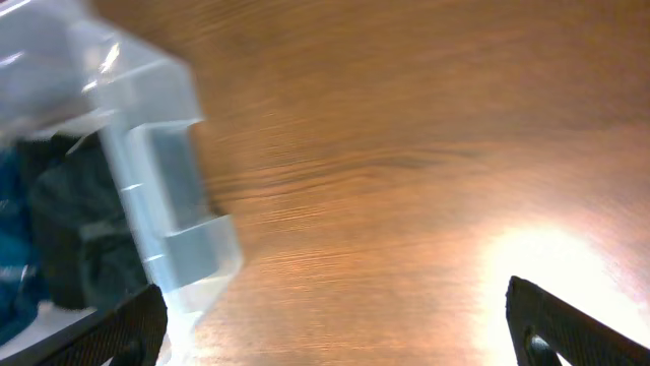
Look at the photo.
Give the distance from the end effector fingertips to the dark garment at <93, 272>. Report lengths in m.
=> 0.341 m.
